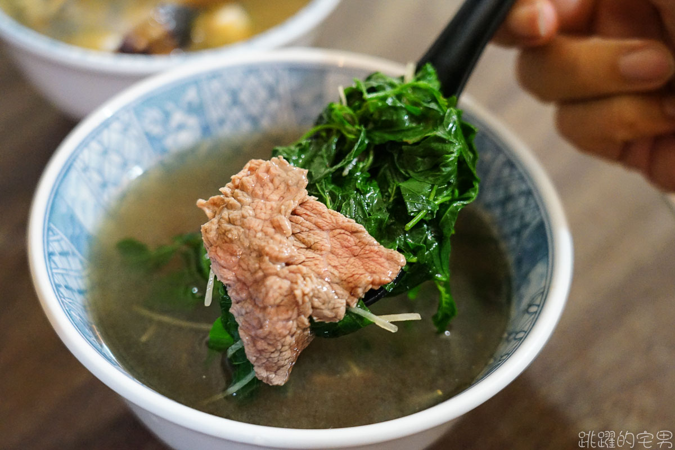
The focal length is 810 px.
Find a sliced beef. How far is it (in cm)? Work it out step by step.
Position in the image: (286, 261)
Edges: (253, 160), (310, 340)
Apparent size = √((310 - 253)² + (340 - 160)²) = 189 px
Physical size ≈ 4.3 cm
Distance from the camera = focal length · physical size / apparent size = 810 · 4.3 / 189 = 18.4 cm
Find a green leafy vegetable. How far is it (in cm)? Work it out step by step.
Position in the image: (365, 183)
Edges: (209, 334), (463, 121)
Apparent size = √((463 - 209)² + (334 - 121)²) = 331 px
Physical size ≈ 8.5 cm
Distance from the camera = focal length · physical size / apparent size = 810 · 8.5 / 331 = 20.8 cm
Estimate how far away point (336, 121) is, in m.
0.213
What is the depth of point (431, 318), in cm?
22.1
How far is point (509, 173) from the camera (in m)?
0.231
